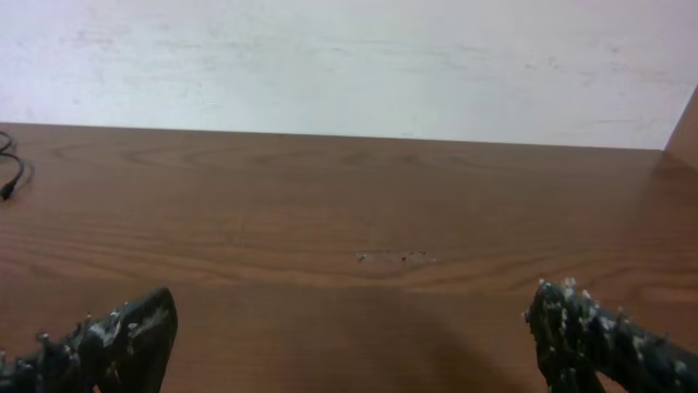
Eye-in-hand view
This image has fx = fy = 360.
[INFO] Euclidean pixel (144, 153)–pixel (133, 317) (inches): 20.7
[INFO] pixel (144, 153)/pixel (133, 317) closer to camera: pixel (133, 317)
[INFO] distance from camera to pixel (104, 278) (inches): 12.6
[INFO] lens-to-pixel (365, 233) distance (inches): 15.3
